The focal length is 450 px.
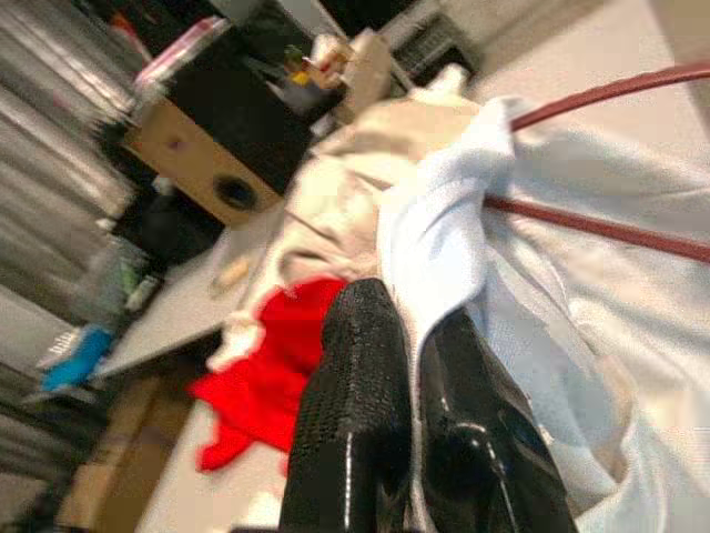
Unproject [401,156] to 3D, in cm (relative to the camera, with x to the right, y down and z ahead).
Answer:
(5.1, -13.0, 51.1)

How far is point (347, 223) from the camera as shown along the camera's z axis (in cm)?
52.7

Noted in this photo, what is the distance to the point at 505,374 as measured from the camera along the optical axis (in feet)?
0.214

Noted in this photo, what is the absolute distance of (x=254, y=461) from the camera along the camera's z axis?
522mm

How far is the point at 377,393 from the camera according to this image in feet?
0.203

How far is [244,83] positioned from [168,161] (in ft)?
0.815

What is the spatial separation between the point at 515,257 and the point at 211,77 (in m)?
0.979

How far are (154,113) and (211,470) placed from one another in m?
0.712

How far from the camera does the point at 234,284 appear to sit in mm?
913

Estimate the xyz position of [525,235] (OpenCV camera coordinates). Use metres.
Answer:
(0.053, -0.011, 0.139)

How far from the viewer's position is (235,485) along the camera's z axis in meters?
0.518

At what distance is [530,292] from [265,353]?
1.598ft

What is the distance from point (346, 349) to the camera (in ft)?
0.224

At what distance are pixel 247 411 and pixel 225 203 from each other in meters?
0.646

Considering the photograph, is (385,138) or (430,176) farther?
(385,138)

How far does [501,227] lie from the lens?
137 millimetres

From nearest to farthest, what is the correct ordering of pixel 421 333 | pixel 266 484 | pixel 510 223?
pixel 421 333 < pixel 510 223 < pixel 266 484

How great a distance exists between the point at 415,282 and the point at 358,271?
421 millimetres

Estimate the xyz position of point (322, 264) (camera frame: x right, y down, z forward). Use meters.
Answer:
(-0.040, -0.006, 0.526)

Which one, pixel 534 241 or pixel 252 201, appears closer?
pixel 534 241

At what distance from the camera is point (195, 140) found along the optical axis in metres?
0.947

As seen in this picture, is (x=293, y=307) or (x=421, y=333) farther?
(x=293, y=307)

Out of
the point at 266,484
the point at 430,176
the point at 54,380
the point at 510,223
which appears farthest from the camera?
the point at 54,380
